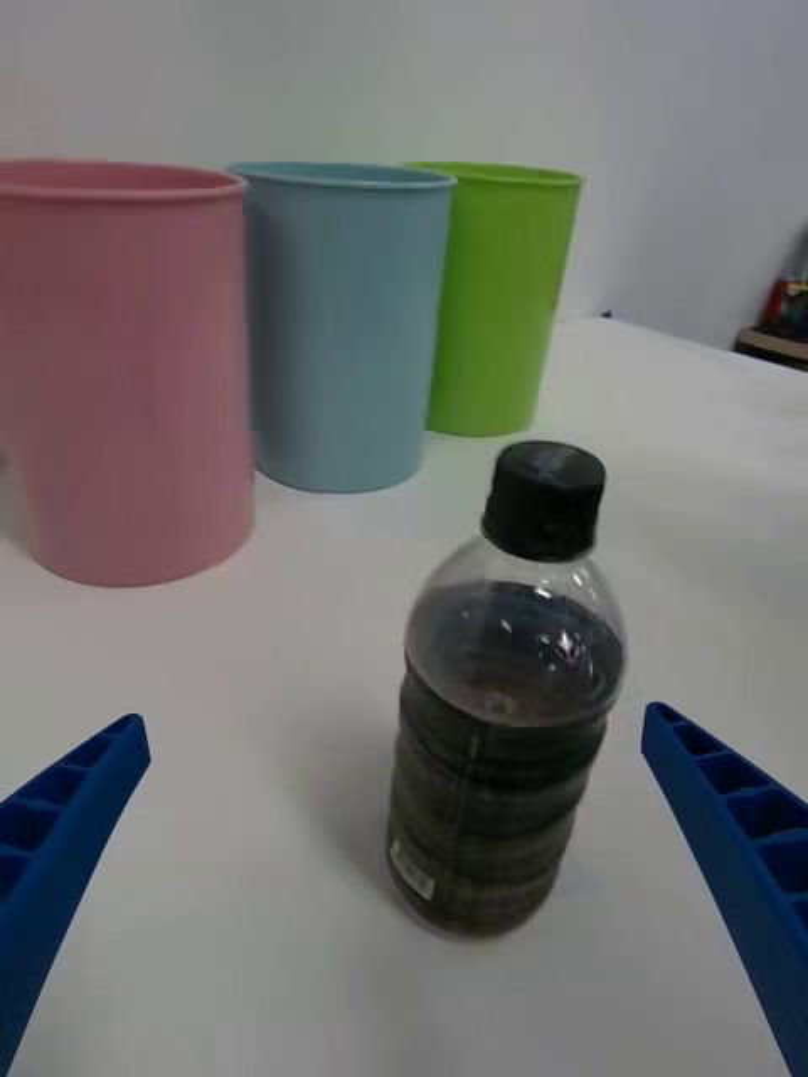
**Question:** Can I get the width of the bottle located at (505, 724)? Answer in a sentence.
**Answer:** In reality, the bottle located at (505, 724) is 6.5 cm wide.

